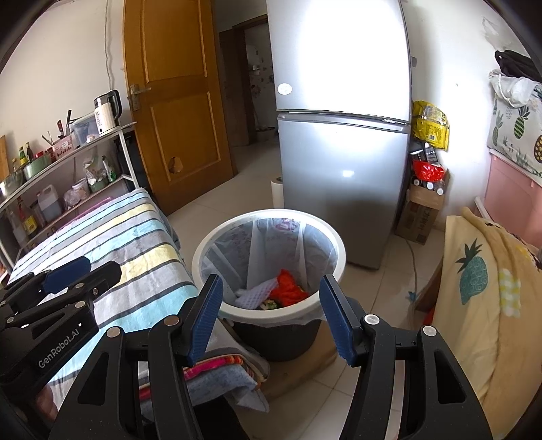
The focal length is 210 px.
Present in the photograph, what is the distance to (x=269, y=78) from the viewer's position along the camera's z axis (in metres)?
3.02

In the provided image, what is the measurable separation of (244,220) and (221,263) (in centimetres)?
9.7

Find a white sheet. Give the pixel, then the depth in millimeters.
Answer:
(256,293), 407 millimeters

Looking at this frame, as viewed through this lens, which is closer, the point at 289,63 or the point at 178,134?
the point at 289,63

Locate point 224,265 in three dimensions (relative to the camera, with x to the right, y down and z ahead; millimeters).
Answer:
(-90, 75, 400)

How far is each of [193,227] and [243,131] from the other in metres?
2.13

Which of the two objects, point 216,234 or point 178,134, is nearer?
point 216,234

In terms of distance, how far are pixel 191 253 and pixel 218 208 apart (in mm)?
453

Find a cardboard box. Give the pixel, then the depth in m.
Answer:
(420, 213), 0.843 m

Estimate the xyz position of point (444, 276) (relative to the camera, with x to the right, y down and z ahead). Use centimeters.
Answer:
(45.1, 12.6, 38.7)

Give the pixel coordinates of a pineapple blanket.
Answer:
[481, 288]

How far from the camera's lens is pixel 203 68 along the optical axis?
120.6 centimetres

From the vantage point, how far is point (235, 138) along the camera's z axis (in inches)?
113.52

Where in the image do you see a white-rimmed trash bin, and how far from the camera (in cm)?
(268, 215), 42.1 cm

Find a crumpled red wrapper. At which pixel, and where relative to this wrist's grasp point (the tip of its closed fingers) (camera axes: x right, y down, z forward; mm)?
(288,288), offset (34, 76, 247)

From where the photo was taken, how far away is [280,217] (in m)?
0.42

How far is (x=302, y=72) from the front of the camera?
55.5 centimetres

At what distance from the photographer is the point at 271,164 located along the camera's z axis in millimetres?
2111

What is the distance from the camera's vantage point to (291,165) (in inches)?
31.23

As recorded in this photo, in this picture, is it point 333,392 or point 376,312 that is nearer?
point 333,392

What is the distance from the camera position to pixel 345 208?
0.75 m

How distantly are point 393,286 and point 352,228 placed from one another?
32.1 centimetres
